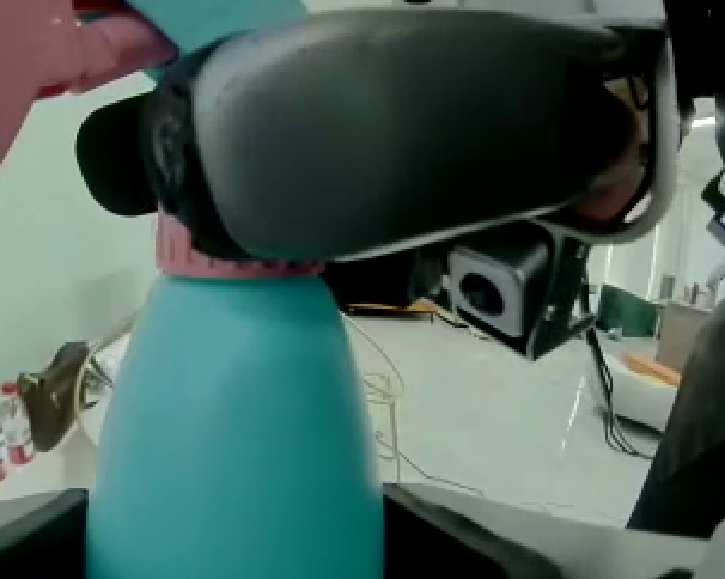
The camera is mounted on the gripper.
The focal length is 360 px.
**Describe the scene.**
A teal bottle with a pink collar fills much of the left side, with dark gripper parts around it. A small boxy camera-like device is mounted on another piece of equipment near the center right. Behind them is a bright room with a pale floor, loose cables and some clutter.

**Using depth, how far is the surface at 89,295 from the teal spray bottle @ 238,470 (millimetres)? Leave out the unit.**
1380

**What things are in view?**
Teal and pink bottle, dark gripper parts, camera-like device, cables, red-capped bottle

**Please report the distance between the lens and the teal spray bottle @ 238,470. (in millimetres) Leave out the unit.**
52

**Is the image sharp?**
No, it looks rather soft and slightly blurry, especially in the background.

